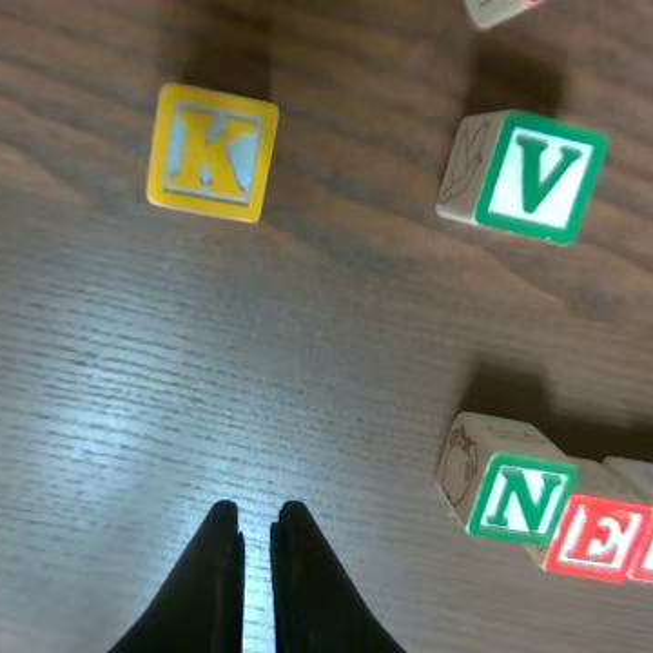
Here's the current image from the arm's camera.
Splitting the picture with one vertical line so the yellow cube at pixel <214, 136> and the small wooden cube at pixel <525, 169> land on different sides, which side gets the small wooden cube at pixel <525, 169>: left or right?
Right.

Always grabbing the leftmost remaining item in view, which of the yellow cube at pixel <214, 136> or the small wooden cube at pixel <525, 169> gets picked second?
The small wooden cube.

